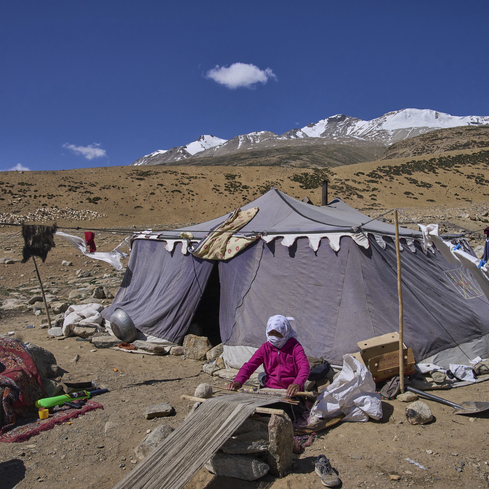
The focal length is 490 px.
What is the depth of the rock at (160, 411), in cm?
436.0
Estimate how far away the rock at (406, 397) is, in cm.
466.0
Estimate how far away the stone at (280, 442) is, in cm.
336.0
